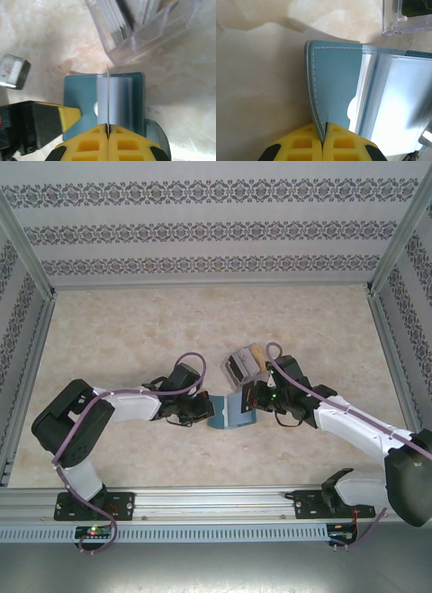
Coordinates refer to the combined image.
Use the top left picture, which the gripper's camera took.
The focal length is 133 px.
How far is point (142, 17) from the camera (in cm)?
10.9
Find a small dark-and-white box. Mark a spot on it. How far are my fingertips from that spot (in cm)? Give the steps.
Where the fingertips would meet: pixel (108, 131), depth ≈ 9.3 cm
Small dark-and-white box: pixel (13, 72), depth ≈ 16.6 cm
Ahead = object depth - fingertip depth = 16.6 - 9.3 = 7.3 cm
Right of the fingertips ≈ -12.0 cm
Down from the fingertips ≈ -4.8 cm
Total distance = √(ahead² + right² + down²) = √(7.3² + (-12.0)² + (-4.8)²) = 14.8 cm
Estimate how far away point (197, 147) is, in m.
0.133
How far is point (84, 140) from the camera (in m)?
0.070
